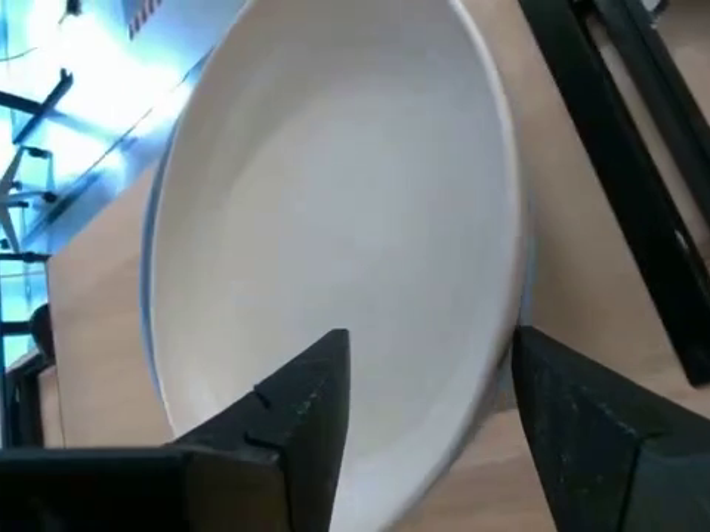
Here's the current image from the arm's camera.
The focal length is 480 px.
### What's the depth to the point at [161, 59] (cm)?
approximately 224.3 cm

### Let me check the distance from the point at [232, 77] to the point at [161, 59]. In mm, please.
approximately 2364 mm

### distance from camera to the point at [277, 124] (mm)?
approximately 204 mm

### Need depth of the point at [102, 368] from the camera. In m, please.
approximately 0.333 m

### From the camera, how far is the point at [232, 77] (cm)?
approximately 20.3 cm

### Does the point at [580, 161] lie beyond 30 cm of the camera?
no

